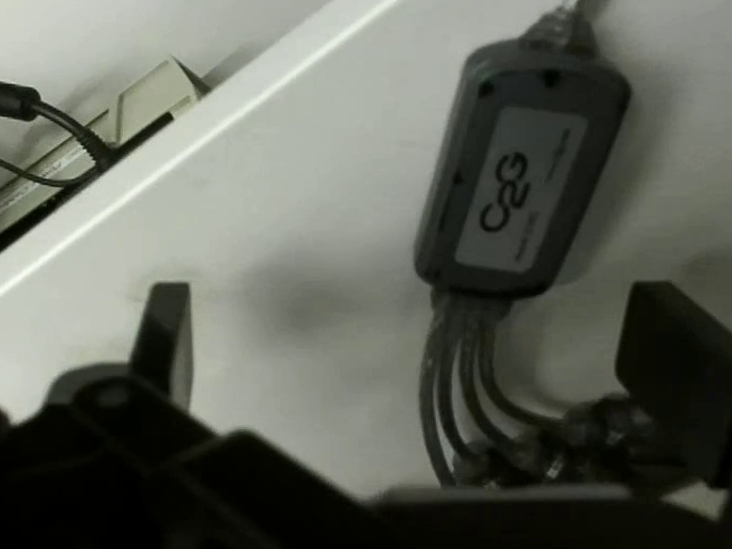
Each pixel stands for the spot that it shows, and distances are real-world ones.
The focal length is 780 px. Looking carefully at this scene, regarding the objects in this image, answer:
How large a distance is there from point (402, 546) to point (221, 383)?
0.392 ft

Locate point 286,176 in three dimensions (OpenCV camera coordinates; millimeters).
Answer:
(-17, -20, 161)

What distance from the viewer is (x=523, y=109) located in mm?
145

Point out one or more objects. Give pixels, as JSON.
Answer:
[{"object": "grey cable", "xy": [522, 167]}]

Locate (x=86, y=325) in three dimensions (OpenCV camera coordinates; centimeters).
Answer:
(-6.3, 1.1, 17.2)

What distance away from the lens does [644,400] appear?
15.9 cm

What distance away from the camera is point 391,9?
5.77 inches

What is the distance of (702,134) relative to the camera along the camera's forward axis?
6.78 inches

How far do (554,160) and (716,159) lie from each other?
4.7 centimetres

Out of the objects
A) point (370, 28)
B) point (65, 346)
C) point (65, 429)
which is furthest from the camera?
point (65, 346)

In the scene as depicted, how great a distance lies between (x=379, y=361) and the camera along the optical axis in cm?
19.4

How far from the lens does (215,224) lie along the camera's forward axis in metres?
0.164

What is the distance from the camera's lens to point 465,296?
0.559 feet

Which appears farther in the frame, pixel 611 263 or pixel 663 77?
pixel 611 263

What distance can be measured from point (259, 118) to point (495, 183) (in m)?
0.047

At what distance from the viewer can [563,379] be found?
0.683ft

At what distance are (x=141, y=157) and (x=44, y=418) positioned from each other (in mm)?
69

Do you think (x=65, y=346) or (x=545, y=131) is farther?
(x=65, y=346)
